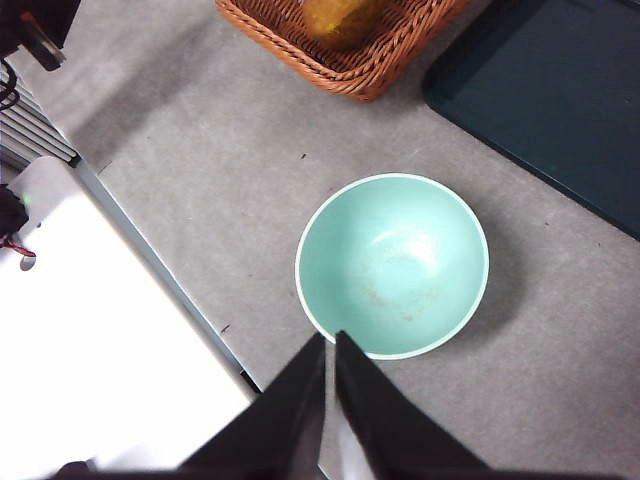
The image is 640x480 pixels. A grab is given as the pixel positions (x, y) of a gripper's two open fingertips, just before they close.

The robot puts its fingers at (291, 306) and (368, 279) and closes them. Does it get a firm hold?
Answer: Yes

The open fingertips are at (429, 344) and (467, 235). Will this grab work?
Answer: No

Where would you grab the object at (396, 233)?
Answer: [[405, 264], [488, 221]]

